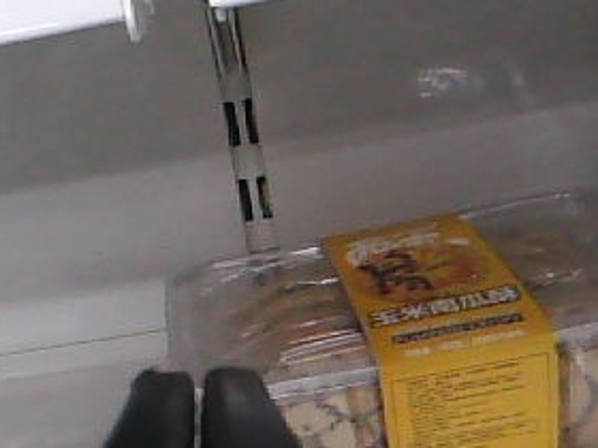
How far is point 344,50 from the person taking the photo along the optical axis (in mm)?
624

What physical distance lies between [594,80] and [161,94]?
0.838 ft

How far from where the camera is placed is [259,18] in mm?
610

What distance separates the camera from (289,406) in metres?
0.463

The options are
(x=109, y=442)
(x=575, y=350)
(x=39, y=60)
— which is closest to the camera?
(x=109, y=442)

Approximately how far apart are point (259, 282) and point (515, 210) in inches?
5.77

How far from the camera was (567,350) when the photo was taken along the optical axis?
45.9cm

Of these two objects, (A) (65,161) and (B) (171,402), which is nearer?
(B) (171,402)

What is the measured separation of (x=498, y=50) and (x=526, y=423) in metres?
0.245

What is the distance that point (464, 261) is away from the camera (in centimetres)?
52.1

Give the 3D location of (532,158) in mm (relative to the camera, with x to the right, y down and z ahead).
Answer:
(140, -39, 652)

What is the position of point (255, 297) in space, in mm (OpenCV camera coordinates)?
(-22, 38, 535)

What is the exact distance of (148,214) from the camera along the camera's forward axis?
660mm

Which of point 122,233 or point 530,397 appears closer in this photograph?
point 530,397

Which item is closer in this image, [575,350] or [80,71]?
[575,350]

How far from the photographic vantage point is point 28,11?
0.252 metres

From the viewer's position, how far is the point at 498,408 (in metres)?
0.465

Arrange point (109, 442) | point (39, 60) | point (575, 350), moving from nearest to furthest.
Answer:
point (109, 442)
point (575, 350)
point (39, 60)

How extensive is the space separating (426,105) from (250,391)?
540 millimetres

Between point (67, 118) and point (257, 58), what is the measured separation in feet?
0.402

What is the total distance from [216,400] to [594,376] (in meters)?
0.388

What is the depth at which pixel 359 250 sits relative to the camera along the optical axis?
555 mm

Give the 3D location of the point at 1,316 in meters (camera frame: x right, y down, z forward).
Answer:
(-0.196, 0.062, 0.681)
